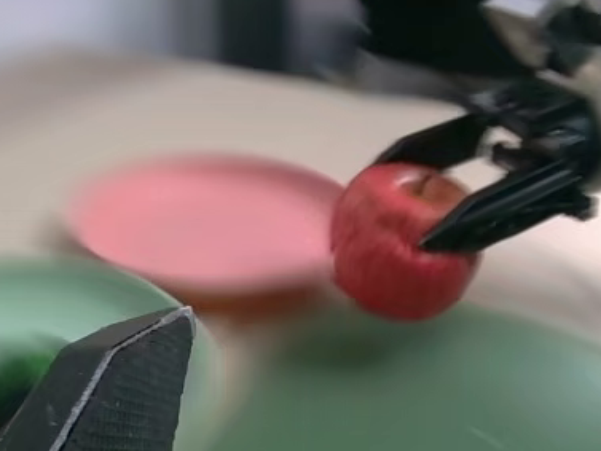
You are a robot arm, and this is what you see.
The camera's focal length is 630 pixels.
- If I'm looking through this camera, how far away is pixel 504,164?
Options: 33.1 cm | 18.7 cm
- 33.1 cm
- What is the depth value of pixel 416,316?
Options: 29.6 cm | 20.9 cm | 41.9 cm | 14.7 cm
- 29.6 cm
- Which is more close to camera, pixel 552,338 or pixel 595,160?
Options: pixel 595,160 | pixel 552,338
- pixel 595,160
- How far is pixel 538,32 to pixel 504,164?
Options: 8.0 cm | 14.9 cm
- 8.0 cm
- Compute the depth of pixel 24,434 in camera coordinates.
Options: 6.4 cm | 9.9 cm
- 6.4 cm
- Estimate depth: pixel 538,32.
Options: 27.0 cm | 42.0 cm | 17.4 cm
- 27.0 cm
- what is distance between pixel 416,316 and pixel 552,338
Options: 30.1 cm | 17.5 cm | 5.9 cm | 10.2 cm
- 10.2 cm
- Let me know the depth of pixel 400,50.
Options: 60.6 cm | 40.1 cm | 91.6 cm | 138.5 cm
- 91.6 cm
